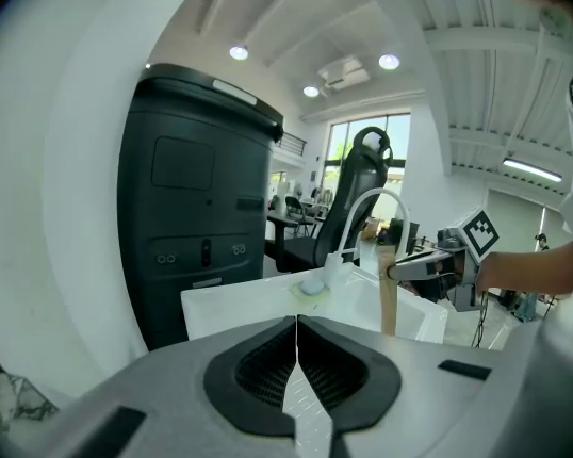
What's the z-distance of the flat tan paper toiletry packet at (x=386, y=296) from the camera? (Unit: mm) 248
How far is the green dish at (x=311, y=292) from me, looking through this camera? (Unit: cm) 46.3
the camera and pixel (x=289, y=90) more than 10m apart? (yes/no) no
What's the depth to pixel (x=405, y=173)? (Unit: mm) 3668
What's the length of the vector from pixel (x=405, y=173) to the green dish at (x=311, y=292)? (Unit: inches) 189.1
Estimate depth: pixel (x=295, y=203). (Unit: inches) 103.5
